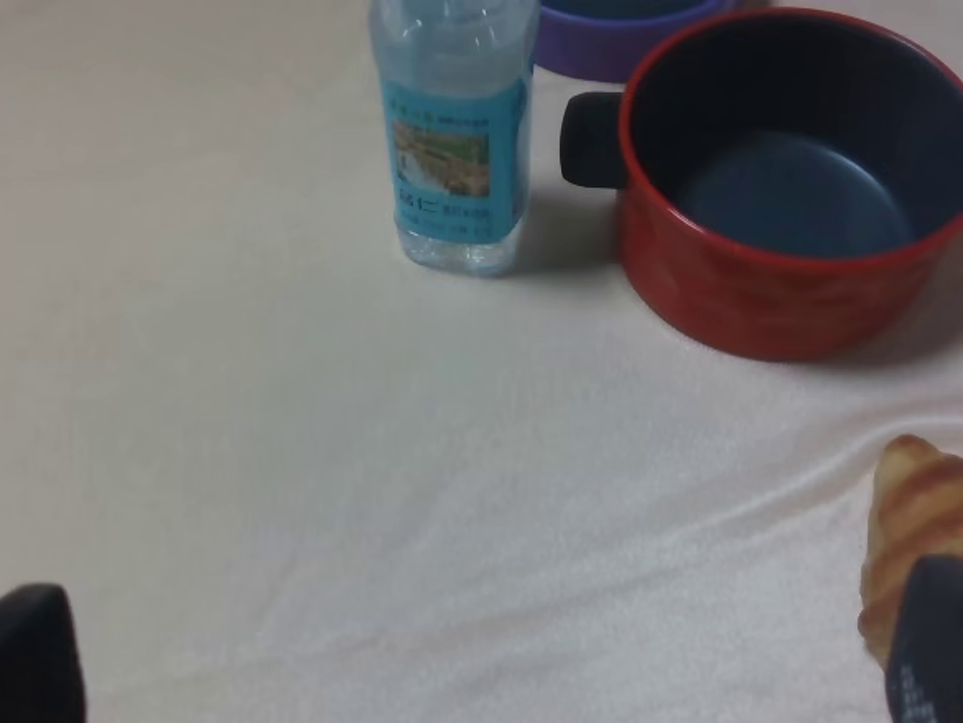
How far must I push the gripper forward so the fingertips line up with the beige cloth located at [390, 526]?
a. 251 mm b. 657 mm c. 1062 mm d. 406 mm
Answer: a
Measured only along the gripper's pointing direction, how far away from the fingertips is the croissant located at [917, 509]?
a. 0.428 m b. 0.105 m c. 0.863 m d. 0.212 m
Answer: d
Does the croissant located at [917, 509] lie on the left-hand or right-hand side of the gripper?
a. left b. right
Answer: b
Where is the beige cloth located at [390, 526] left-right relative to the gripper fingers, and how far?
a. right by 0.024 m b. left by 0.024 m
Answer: b
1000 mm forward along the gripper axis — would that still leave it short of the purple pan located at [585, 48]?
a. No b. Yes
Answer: a
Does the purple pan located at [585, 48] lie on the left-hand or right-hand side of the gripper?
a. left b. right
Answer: b
